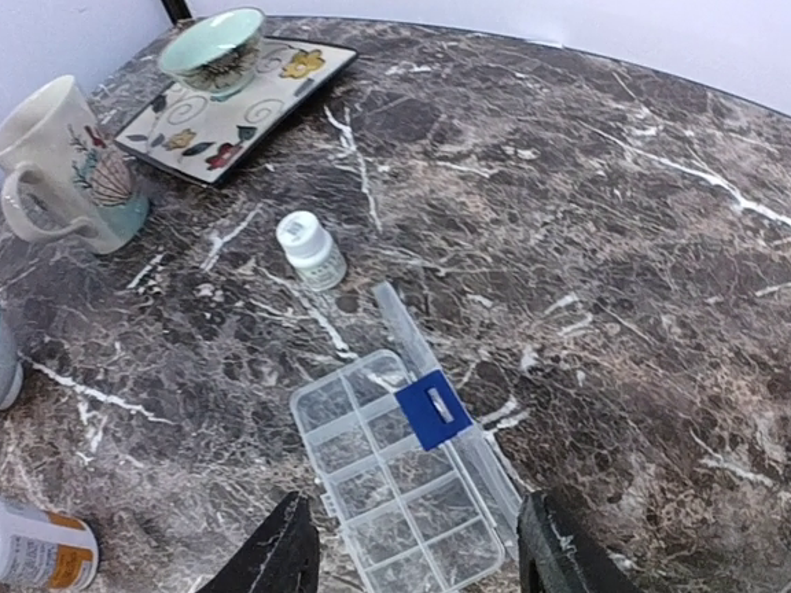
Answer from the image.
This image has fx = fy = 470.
The lid at (422,515) is located 13.8 cm from the end effector's fingertips.
The sideways correction needed to align the end effector with the white-capped bottle at (309,246) is 6.2 cm left.
In the gripper's forward direction, the gap from the tips to the white-capped bottle at (309,246) measures 18.1 cm.
